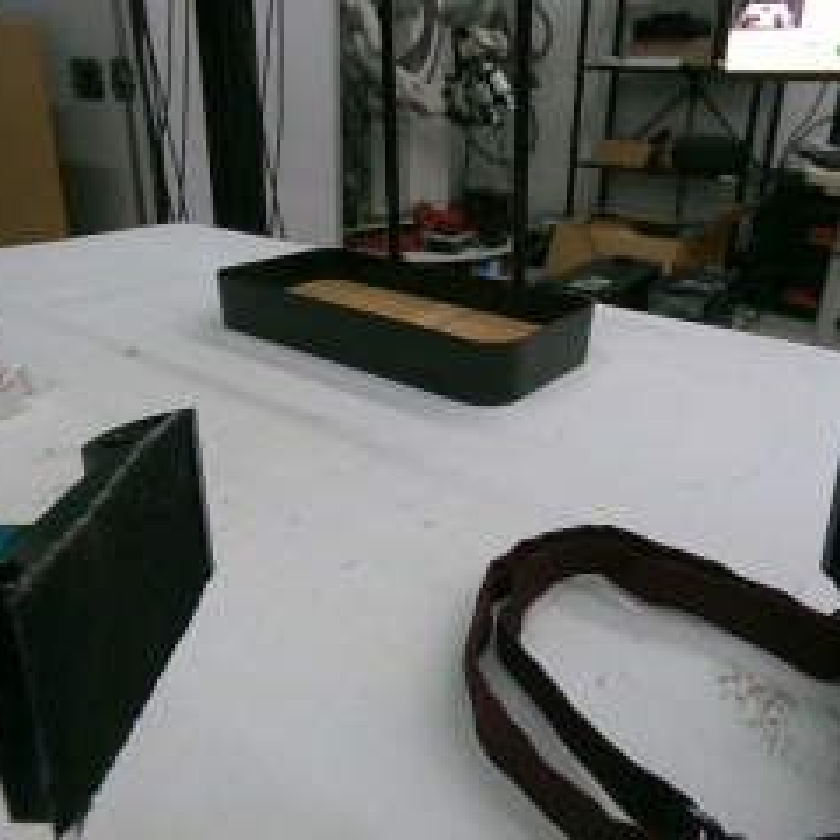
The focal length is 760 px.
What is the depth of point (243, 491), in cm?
26.4
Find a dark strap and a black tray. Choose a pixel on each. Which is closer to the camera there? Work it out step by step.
Dark strap: at (817, 638), depth ≈ 18.6 cm
Black tray: at (477, 372), depth ≈ 33.2 cm
Depths: 18.6 < 33.2
Closer to the camera: dark strap
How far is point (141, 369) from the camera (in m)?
0.37
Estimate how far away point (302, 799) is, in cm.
15.3
